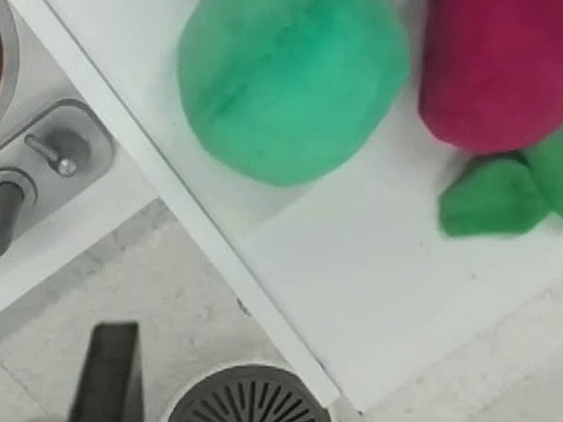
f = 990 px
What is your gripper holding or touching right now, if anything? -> Nothing that can be seen
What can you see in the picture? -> A rounded green object and a dark pink object with green parts, both soft-looking, sit on a white surface, with metal fittings and a round dark slotted object nearby.
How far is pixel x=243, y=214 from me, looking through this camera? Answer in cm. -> 33.8
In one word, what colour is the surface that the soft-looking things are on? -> White
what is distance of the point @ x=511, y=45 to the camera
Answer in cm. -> 29.0
